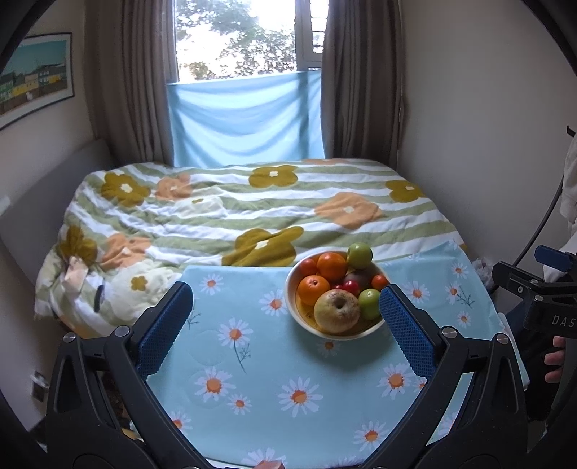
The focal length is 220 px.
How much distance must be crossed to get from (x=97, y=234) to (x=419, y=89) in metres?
1.901

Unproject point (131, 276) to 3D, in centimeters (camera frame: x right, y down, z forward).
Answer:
(-55.6, 19.9, 63.2)

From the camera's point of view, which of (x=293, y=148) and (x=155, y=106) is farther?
(x=293, y=148)

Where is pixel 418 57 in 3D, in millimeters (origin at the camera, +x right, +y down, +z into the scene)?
(804, -996, 900)

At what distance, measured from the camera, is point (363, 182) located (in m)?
1.142

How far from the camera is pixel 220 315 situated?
0.375 meters

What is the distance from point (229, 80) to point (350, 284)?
4.904 feet

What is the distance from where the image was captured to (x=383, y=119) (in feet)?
4.448

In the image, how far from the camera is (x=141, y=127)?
3.881ft

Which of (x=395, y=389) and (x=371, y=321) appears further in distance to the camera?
(x=371, y=321)

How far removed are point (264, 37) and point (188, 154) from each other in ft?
3.407

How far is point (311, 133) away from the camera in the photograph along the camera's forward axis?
1.561 metres

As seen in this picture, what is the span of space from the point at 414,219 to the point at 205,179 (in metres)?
1.062

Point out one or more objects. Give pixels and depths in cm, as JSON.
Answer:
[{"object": "daisy-cloth table", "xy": [252, 379], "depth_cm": 27.7}]

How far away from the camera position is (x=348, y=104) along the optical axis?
51.17 inches

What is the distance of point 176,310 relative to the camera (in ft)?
0.296

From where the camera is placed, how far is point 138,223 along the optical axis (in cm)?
89.8

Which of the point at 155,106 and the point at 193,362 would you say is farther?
the point at 155,106
